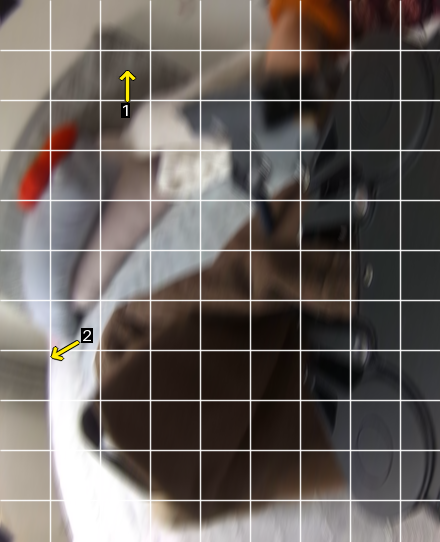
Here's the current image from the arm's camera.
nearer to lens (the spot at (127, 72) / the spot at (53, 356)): spot at (127, 72)
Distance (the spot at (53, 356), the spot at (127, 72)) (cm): 151.2
